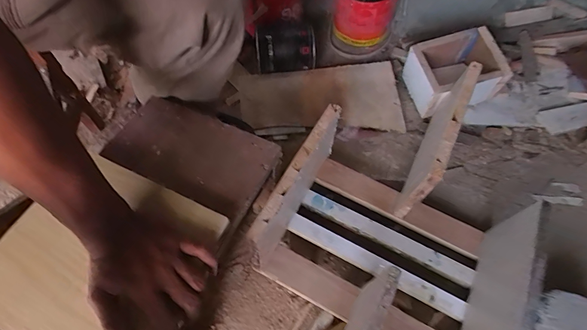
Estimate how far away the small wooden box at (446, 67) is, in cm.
75.3
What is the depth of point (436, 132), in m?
0.617
